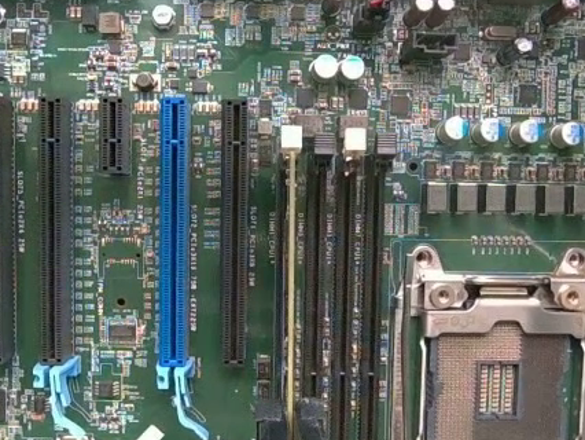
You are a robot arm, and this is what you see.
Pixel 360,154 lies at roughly 17.7 centimetres from the camera.
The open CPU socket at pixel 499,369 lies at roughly 19.8 centimetres from the camera.
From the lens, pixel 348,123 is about 18.8 centimetres away.
